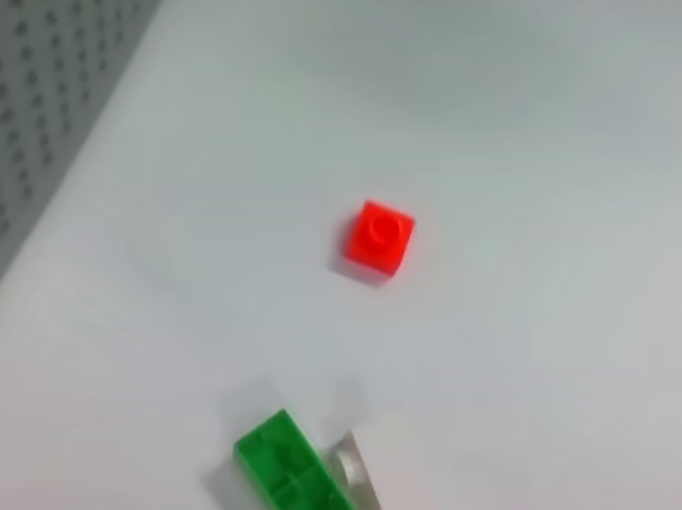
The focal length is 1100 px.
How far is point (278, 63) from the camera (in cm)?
33.8
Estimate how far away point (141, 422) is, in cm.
28.5
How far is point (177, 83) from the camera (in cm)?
33.1
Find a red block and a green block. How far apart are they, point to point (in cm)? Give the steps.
Red block: pixel (377, 236), depth ≈ 30.5 cm
Green block: pixel (296, 469), depth ≈ 27.4 cm
Gap across the image ≈ 5.9 cm
Depth gap = 30.5 - 27.4 = 3.1 cm
Total distance = √(gap across the image² + depth gap²) = √(5.9² + 3.1²) = 6.7 cm
